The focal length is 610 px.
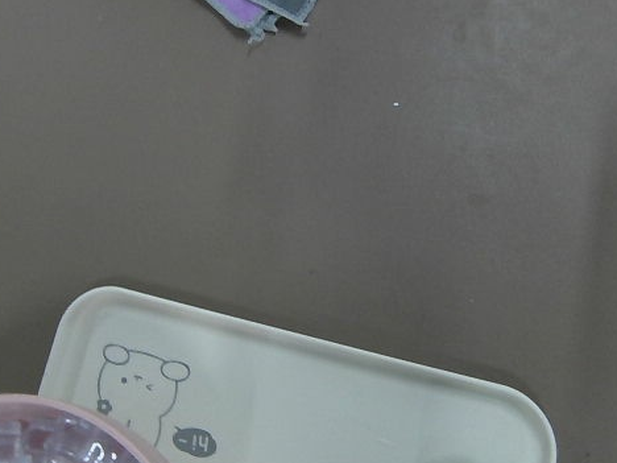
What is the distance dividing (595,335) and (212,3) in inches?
12.89

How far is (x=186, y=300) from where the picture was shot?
393 millimetres

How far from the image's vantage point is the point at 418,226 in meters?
0.381

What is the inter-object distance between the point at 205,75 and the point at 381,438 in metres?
0.264

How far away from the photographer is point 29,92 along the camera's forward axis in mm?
438

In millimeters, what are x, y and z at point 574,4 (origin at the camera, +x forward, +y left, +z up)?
(393, -171, 146)

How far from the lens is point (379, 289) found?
377mm

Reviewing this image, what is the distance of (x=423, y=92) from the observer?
0.396 metres

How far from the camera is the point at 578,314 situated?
35.9 cm

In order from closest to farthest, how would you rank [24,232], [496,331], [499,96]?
[496,331], [499,96], [24,232]

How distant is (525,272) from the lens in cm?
36.7

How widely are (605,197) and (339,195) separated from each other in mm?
160

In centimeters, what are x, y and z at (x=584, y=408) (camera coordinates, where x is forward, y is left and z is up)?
(34.9, -15.6, -10.0)

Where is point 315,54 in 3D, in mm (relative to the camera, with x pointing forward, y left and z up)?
(412, -5, 120)

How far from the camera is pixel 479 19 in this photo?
400mm

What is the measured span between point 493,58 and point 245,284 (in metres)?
0.216

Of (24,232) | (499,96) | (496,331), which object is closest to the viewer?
(496,331)

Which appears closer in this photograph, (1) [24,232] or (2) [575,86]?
(2) [575,86]

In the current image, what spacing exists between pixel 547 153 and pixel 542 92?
0.040 m

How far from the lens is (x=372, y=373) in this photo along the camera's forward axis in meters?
0.366

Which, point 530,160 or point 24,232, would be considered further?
point 24,232

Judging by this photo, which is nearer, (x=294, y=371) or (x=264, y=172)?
(x=294, y=371)

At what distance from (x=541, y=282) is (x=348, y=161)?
13.9 cm
